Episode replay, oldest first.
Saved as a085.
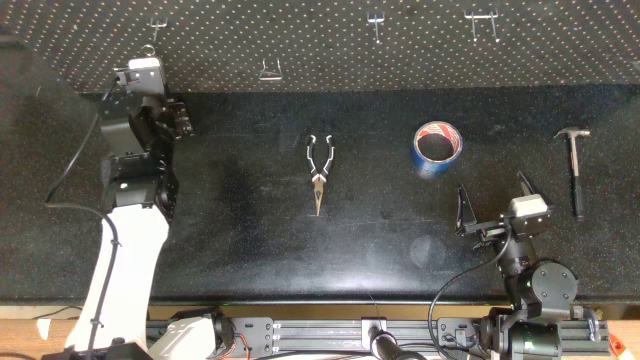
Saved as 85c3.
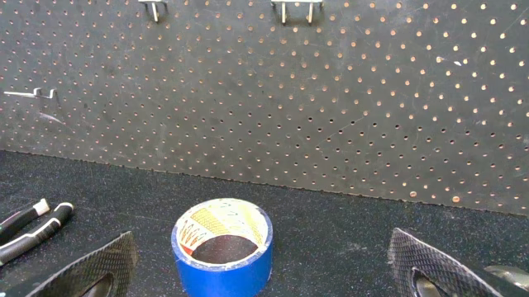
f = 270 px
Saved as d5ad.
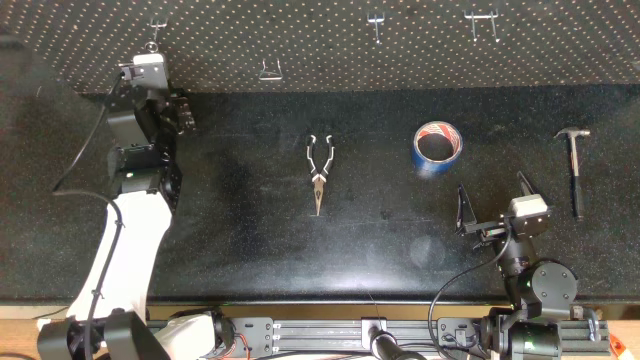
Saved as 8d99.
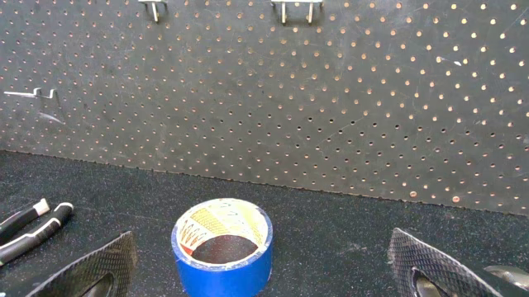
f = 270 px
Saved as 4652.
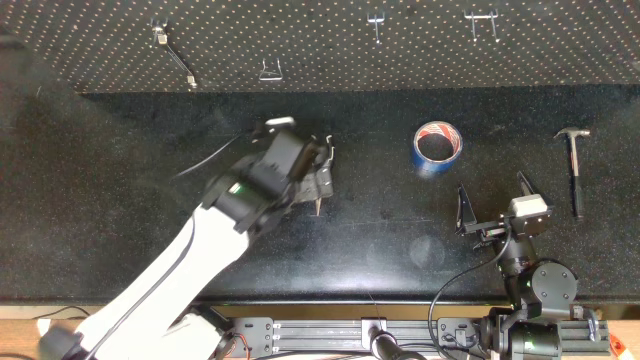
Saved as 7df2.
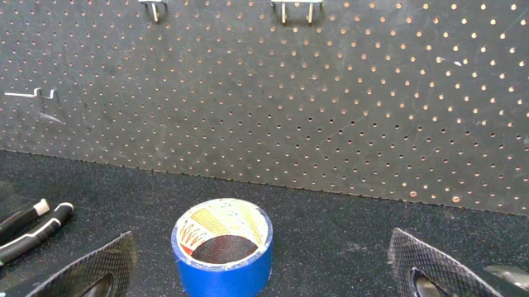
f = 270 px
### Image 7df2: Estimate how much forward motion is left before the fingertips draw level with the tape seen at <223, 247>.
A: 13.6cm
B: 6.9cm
A: 13.6cm

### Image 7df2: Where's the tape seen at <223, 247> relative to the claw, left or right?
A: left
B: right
A: left

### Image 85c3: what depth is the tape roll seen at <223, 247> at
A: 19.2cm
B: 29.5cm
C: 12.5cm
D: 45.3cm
B: 29.5cm

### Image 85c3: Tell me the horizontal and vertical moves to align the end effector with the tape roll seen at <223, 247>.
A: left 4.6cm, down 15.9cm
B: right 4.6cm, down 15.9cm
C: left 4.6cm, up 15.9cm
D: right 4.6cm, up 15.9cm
A: left 4.6cm, down 15.9cm

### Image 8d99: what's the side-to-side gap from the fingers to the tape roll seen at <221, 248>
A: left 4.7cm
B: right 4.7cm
A: left 4.7cm

